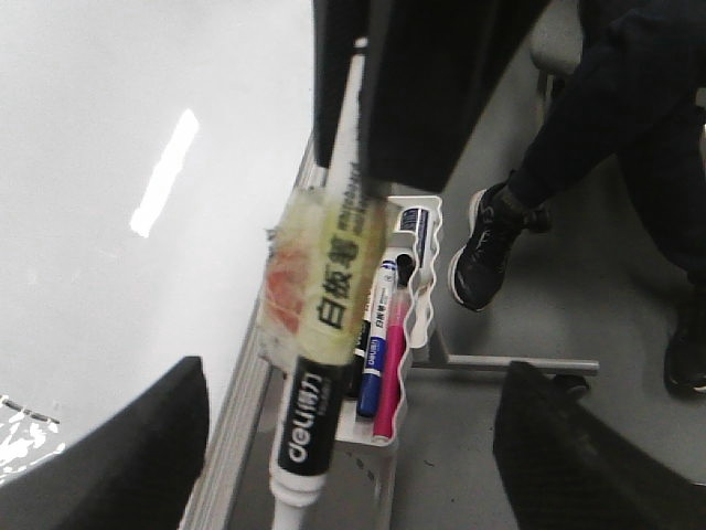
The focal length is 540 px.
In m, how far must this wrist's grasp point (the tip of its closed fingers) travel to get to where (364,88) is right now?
0.070

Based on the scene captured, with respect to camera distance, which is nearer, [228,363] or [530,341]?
[228,363]

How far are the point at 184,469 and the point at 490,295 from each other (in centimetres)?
113.1

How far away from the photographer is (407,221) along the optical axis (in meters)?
0.606

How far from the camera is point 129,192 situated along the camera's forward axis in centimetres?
27.8

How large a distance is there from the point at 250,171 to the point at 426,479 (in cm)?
98.4

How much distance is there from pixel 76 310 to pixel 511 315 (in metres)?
1.222

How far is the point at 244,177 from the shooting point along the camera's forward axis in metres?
0.322

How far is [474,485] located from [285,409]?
108.8 centimetres

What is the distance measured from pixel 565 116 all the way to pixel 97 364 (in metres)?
0.949

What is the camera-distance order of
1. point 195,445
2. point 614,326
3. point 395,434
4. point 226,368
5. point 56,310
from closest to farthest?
point 195,445 → point 56,310 → point 226,368 → point 395,434 → point 614,326

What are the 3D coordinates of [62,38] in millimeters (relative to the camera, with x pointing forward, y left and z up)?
(284, 151, 106)

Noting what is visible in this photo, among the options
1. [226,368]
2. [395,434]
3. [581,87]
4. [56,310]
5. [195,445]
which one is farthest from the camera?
[581,87]

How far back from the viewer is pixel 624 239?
1.408m

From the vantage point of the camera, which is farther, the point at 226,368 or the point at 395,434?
the point at 395,434

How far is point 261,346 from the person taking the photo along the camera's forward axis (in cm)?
15.2

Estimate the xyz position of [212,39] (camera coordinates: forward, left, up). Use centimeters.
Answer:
(34.3, 8.8, 12.7)

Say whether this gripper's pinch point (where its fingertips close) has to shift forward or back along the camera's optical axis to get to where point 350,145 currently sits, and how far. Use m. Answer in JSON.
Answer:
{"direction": "forward", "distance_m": 0.019}

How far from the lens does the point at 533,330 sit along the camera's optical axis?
1.307 meters

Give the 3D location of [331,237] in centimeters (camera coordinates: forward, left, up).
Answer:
(13.5, 0.6, 0.1)

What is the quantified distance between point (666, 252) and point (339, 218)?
1.246 m

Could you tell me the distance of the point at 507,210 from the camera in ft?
3.905

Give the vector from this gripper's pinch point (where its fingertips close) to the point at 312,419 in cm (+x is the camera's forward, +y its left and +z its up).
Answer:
(2.4, 1.0, -1.2)

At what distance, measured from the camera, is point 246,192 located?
1.049ft

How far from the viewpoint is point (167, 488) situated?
3.77 inches

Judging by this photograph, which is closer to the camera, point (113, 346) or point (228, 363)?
point (113, 346)

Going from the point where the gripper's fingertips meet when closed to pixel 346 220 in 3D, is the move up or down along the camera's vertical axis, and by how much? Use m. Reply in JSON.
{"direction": "up", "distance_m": 0.039}
